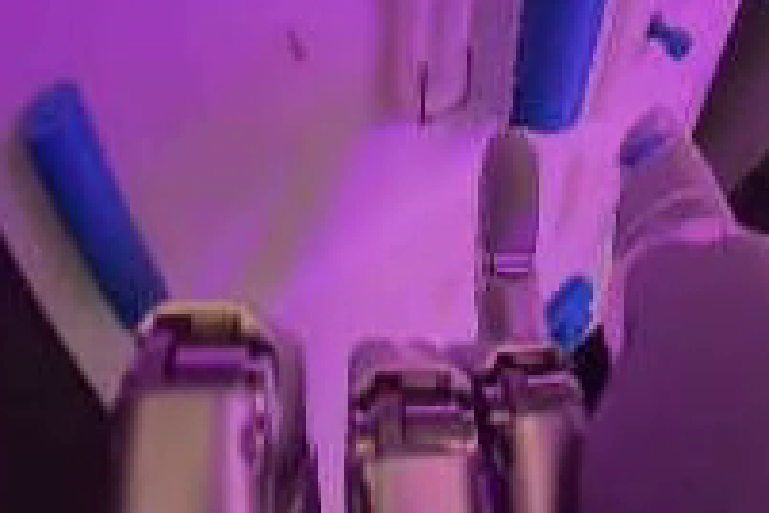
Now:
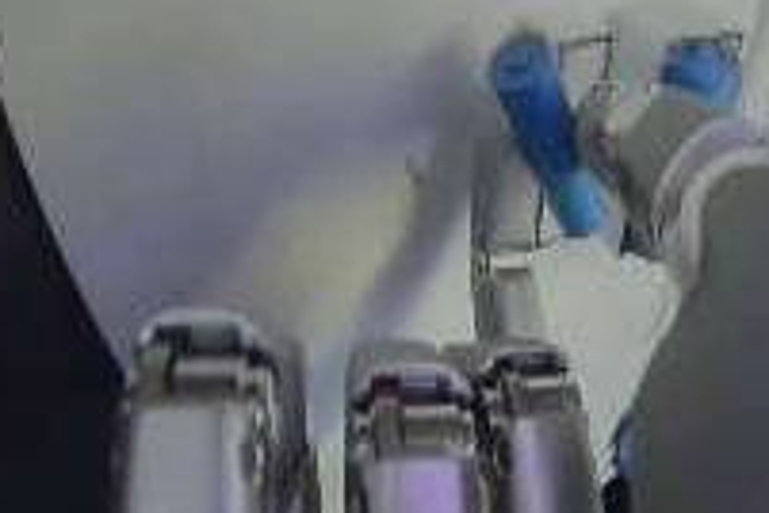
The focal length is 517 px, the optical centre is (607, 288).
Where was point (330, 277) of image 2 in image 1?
[220, 156]
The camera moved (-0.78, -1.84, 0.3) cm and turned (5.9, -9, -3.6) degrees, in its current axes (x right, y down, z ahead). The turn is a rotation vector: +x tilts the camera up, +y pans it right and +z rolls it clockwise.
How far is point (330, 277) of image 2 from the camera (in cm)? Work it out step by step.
In image 1: (220, 156)
Lens distortion: too large to triangulate
Depth: about 12.4 cm
